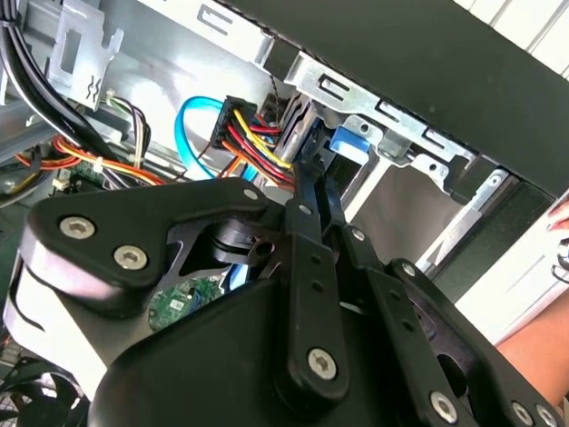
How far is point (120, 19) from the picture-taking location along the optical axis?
10.57 inches

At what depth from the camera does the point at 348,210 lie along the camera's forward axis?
0.17 meters

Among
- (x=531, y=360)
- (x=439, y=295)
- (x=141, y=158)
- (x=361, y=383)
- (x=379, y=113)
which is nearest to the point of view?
(x=361, y=383)

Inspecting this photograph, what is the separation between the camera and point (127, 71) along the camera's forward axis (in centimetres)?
28.6

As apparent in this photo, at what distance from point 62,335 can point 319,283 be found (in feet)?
0.18

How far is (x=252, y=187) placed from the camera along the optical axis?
116mm

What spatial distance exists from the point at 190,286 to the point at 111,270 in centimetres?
31.3

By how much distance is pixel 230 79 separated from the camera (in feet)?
0.95

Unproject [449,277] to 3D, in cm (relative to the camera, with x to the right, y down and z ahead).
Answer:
(7.7, 3.0, 16.6)

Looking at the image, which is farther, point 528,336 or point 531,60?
point 528,336

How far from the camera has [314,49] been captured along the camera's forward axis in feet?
0.40

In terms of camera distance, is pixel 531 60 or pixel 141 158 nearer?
pixel 531 60

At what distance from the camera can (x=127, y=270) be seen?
0.224 ft

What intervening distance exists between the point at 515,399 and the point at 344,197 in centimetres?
10.5

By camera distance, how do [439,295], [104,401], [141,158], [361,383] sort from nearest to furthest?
[104,401], [361,383], [439,295], [141,158]

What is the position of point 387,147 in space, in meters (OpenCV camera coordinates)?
(0.045, -0.029, 0.158)

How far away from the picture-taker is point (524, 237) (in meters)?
0.36

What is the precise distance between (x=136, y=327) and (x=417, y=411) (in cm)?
5.5

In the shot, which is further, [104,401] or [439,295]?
[439,295]

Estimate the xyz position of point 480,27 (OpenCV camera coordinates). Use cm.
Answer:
(6.5, -6.1, 11.7)

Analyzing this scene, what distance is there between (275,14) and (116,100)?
0.19 metres

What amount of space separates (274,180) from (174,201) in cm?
8.5

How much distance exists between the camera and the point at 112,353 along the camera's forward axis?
6.4 centimetres
